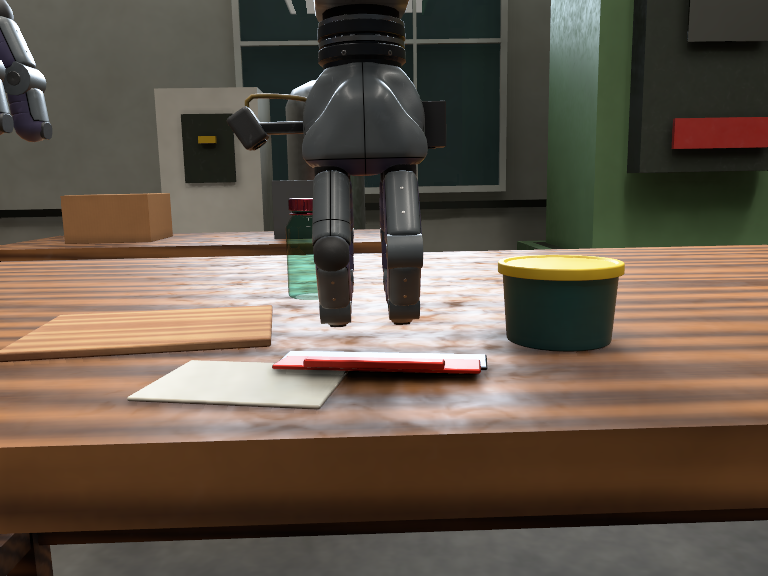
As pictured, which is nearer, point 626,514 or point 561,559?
point 626,514

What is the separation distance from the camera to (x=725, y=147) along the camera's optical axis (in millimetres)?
2802

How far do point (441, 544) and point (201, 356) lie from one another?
4.279ft

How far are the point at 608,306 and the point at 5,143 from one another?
5.601 metres

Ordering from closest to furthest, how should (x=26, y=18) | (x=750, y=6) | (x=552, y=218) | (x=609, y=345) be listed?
1. (x=609, y=345)
2. (x=750, y=6)
3. (x=552, y=218)
4. (x=26, y=18)

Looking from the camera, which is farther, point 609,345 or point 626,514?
point 626,514

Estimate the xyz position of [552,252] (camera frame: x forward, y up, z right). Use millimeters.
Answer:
(1241, 69, 329)

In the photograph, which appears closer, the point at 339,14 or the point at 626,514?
the point at 339,14

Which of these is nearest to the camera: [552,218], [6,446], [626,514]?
[6,446]

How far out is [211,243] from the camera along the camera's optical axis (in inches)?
90.26

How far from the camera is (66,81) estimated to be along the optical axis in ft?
16.202

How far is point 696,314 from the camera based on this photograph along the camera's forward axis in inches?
25.45

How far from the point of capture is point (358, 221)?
3615mm

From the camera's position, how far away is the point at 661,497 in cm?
35.9

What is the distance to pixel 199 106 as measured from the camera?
3.751m

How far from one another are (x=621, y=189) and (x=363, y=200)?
4.586ft

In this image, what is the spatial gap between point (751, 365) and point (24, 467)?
48.2 centimetres

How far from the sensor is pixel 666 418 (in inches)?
14.42

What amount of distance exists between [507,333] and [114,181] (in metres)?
5.127

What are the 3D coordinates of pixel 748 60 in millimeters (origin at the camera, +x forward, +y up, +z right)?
(2785, 996, 1596)

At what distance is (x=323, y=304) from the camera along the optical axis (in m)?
0.395

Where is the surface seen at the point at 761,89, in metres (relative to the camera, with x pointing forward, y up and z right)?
(2.807, 0.876, 1.666)

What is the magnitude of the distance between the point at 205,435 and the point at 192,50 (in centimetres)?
515.5
